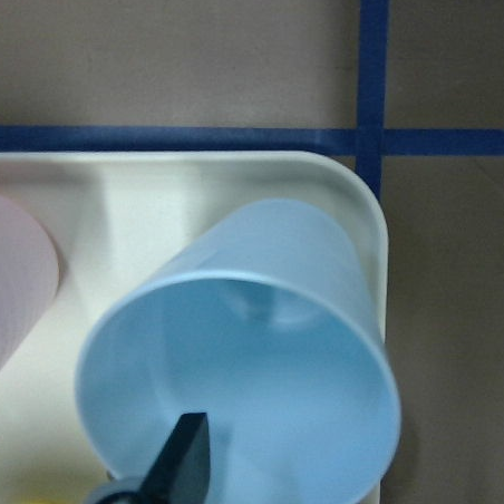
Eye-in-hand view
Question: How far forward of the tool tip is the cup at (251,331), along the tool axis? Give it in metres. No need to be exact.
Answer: approx. 0.04 m

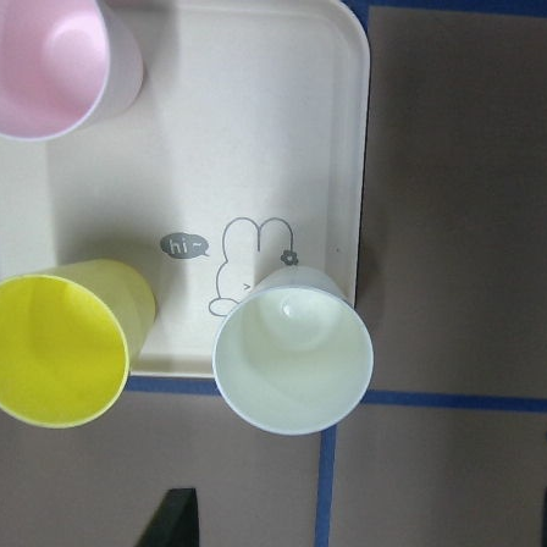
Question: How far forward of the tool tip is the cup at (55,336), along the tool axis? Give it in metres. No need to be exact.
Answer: approx. 0.16 m

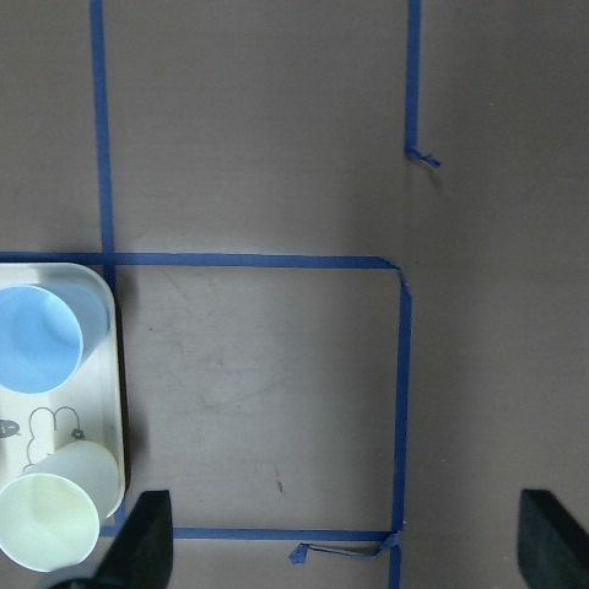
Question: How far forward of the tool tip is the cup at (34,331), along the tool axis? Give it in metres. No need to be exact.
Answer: approx. 0.29 m

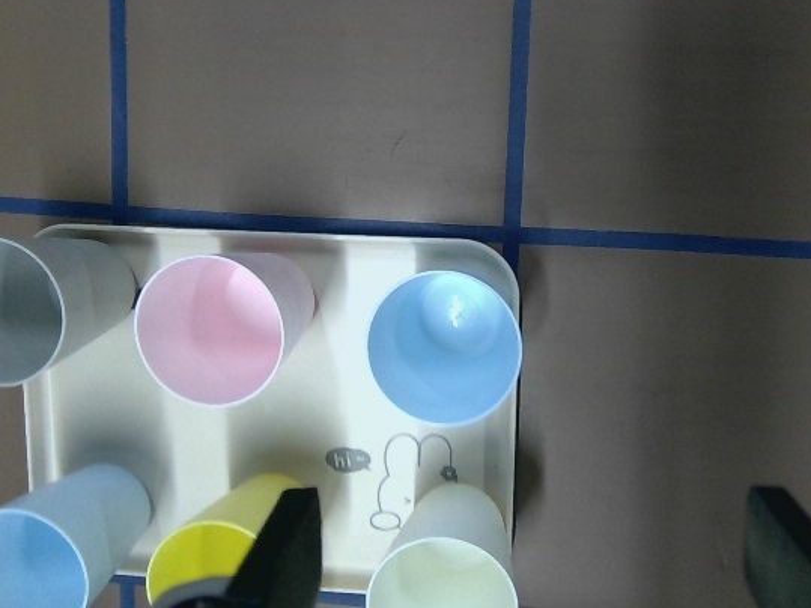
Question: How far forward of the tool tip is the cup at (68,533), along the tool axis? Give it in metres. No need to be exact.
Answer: approx. 0.19 m

